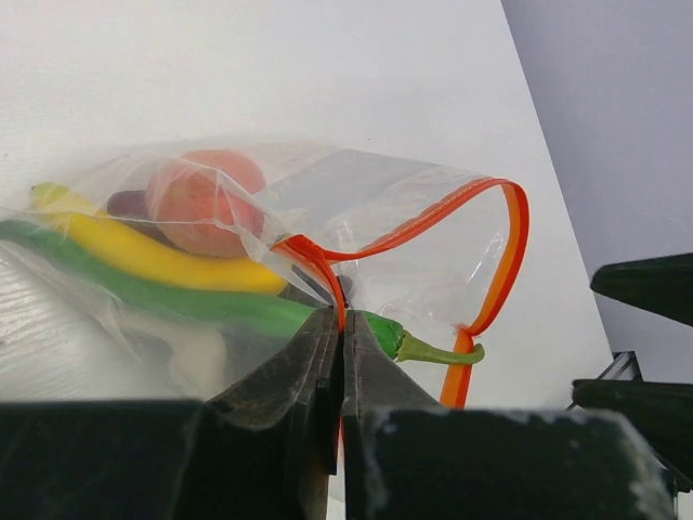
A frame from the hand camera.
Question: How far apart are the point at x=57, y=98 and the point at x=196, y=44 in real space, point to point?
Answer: 11.8 cm

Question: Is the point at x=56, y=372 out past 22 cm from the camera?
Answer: yes

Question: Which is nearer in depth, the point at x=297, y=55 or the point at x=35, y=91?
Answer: the point at x=35, y=91

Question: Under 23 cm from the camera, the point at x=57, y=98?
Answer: no

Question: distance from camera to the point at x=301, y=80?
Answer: 44.2 cm

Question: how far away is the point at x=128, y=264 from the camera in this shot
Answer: 27.1 cm

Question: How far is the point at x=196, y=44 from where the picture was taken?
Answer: 38.4 cm

